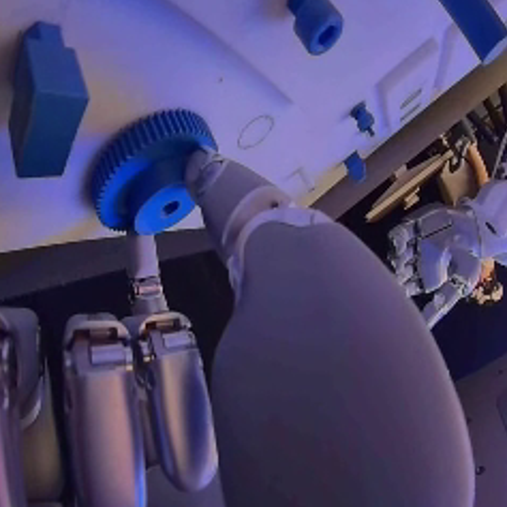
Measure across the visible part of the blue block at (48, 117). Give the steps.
Actual span ≈ 3.0 cm
Edges: (43, 176), (56, 26)
Span in pixels = √((56 - 43)² + (176 - 26)²) = 151 px
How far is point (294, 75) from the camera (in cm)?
10.5
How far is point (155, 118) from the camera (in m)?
0.101
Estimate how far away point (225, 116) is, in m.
0.125
